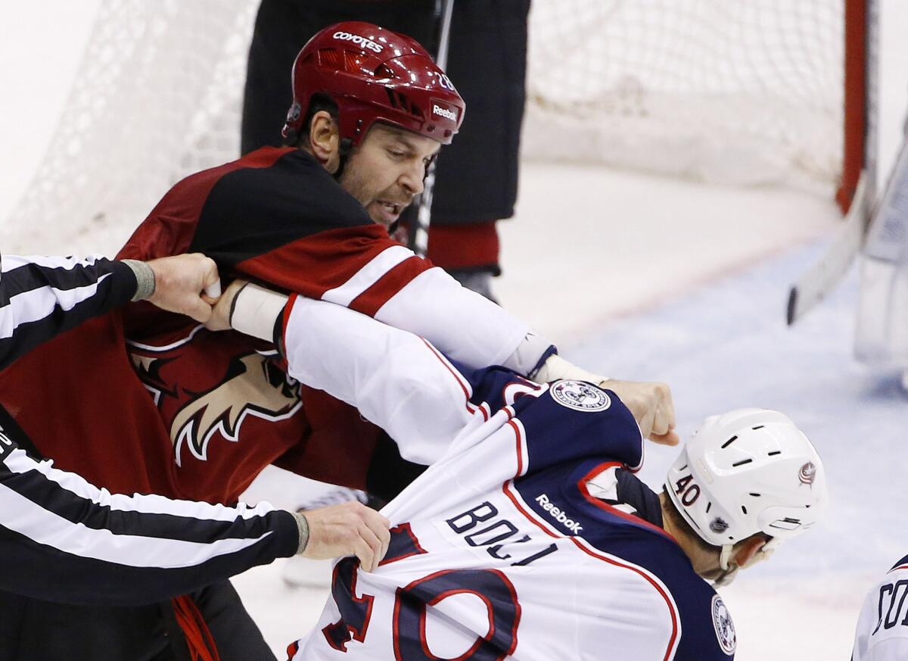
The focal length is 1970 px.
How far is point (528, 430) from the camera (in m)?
2.963
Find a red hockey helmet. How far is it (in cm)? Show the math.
Position in the image: (374, 82)
Opposite edges: (294, 64), (464, 104)
Apparent size = sqrt((464 - 294)^2 + (104 - 64)^2) = 175 px
True size ≈ 29.4 cm
Depth = focal length * true size / apparent size = 1970 * 29.4 / 175 = 331.0 cm
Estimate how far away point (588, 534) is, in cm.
290.0
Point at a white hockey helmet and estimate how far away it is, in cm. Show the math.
Position in the image: (747, 479)
Opposite edges: (666, 479), (825, 478)
Apparent size = sqrt((825 - 666)^2 + (479 - 478)^2) = 159 px
True size ≈ 24.2 cm
Depth = focal length * true size / apparent size = 1970 * 24.2 / 159 = 299.8 cm
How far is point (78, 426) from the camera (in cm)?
320.8
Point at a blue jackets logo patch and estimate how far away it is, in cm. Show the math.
Position in the image: (580, 396)
Opposite edges: (550, 390), (611, 403)
Apparent size = sqrt((611 - 550)^2 + (403 - 390)^2) = 62 px
True size ≈ 9.5 cm
Depth = focal length * true size / apparent size = 1970 * 9.5 / 62 = 301.9 cm
